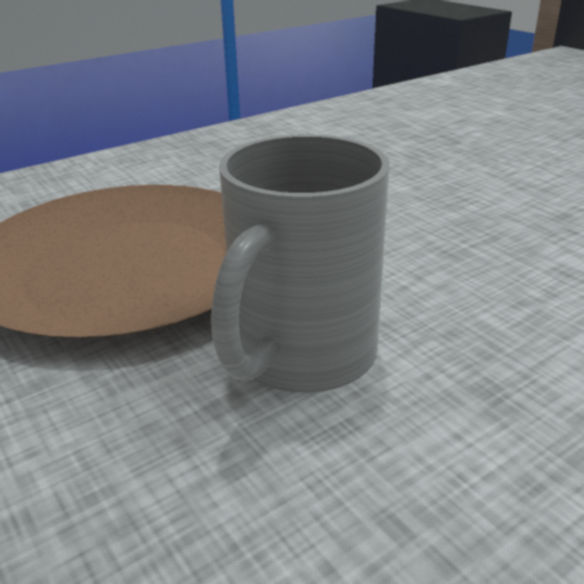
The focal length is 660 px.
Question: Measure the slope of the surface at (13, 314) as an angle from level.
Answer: 23 deg

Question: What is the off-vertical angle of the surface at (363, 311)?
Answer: 0 deg

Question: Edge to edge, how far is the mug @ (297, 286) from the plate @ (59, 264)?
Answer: 0.5 centimetres

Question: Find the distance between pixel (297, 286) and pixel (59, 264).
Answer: 18.8 centimetres

